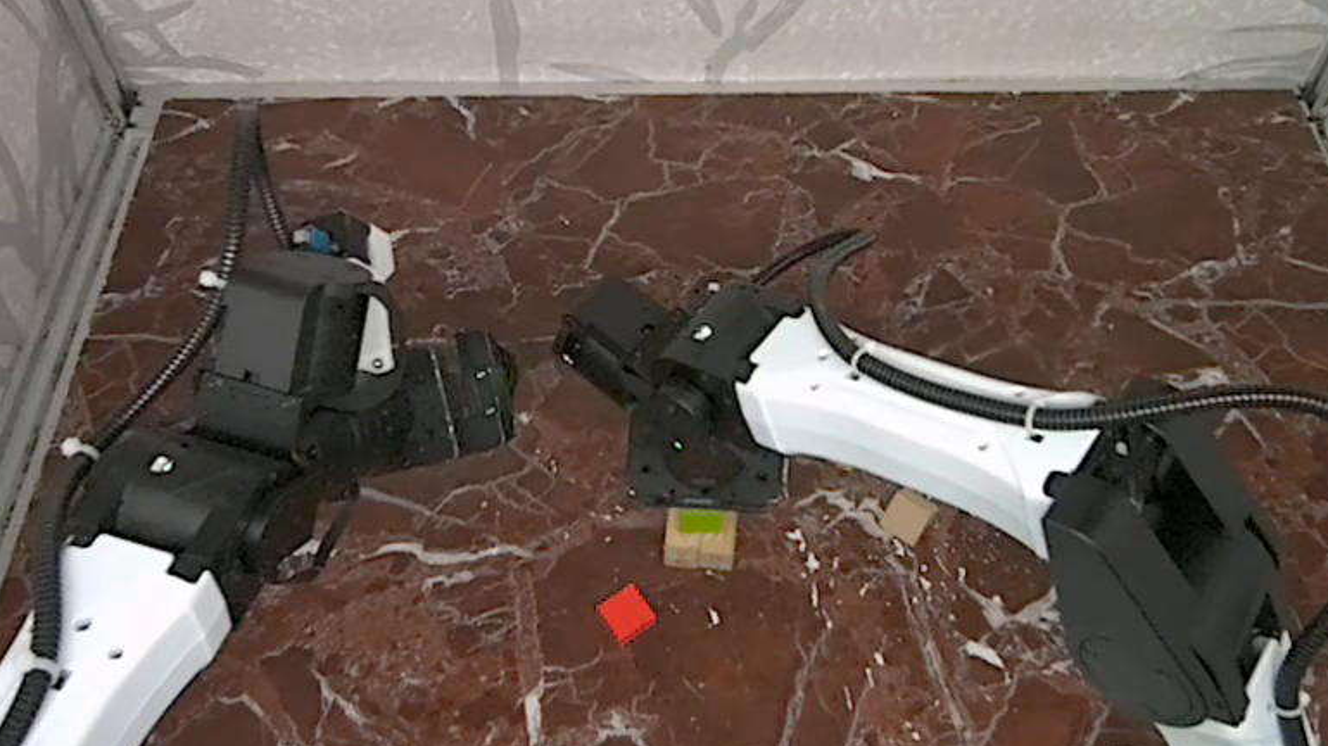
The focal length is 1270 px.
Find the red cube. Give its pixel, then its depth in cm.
(627, 610), 89.8 cm
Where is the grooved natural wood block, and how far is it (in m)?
(691, 537), 0.913 m
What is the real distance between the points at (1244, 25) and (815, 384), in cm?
82.8
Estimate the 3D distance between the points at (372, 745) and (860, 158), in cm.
65.4
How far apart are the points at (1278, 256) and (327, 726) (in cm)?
86.9
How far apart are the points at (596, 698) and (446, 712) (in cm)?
10.3
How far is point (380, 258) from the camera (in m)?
0.728
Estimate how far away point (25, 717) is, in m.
0.456
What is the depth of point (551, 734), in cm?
85.7
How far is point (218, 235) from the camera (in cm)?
113.8
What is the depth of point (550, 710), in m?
0.867
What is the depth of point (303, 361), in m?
0.588
